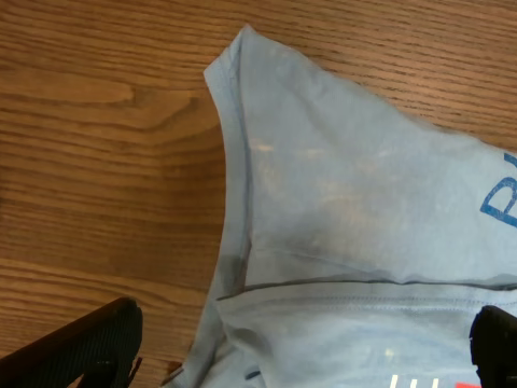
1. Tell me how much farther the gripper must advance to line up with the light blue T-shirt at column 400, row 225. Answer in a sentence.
The gripper's remaining advance to be level with the light blue T-shirt at column 400, row 225 is 11.4 cm.
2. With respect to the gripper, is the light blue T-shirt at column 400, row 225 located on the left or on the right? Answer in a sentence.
To line up with the light blue T-shirt at column 400, row 225, the gripper must shift right.
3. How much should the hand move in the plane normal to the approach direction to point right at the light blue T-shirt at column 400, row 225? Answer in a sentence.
In the gripper's frame, pointing the fingers straight at the light blue T-shirt at column 400, row 225 calls for a shift of 5.6 cm right and 3.9 cm down.
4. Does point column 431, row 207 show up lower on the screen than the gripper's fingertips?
No.
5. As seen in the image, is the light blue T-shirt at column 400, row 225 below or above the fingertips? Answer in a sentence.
The light blue T-shirt at column 400, row 225 appears above the fingertips in the image.
